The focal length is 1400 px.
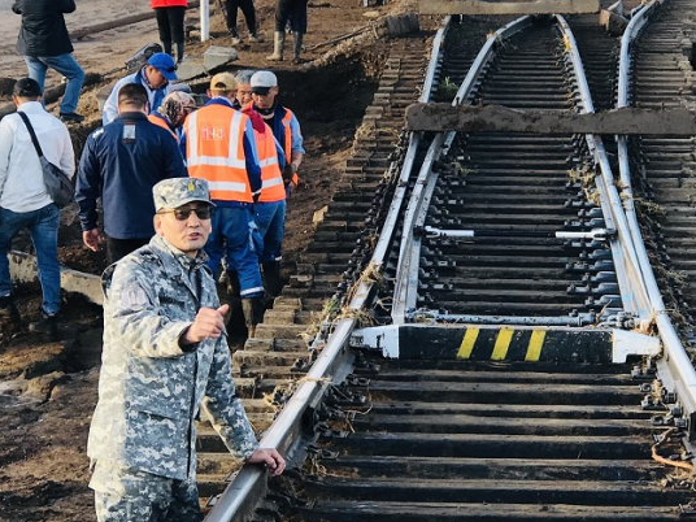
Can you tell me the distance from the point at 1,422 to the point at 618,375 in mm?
4150

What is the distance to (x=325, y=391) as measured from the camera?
648 centimetres

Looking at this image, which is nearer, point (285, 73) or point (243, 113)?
point (243, 113)

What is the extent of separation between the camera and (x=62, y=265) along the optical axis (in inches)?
469

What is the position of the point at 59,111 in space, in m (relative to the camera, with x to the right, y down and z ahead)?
(-3.50, -1.82, 17.04)

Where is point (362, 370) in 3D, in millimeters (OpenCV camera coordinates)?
(78, 568, 7242)

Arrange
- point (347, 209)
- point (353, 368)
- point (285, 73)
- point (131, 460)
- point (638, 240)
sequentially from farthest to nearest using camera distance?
1. point (285, 73)
2. point (347, 209)
3. point (638, 240)
4. point (353, 368)
5. point (131, 460)

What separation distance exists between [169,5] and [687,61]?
627cm

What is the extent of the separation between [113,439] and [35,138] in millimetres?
5656

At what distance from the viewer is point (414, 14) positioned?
17.7 metres

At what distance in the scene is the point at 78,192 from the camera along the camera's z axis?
9242mm

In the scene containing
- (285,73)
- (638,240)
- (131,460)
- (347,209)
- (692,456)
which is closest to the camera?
(131,460)

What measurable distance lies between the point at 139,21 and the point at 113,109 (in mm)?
22147

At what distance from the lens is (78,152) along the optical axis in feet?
49.1

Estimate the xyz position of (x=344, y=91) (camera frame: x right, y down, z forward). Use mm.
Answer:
(-40, -2120, 17519)

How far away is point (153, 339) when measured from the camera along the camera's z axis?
463 cm

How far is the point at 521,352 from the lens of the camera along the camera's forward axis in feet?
24.4

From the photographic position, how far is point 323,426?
6.19 meters

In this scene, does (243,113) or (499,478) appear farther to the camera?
(243,113)

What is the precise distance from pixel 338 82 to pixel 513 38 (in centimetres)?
230

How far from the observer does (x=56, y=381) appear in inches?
385

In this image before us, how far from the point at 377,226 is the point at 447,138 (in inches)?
96.3

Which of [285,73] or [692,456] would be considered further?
[285,73]
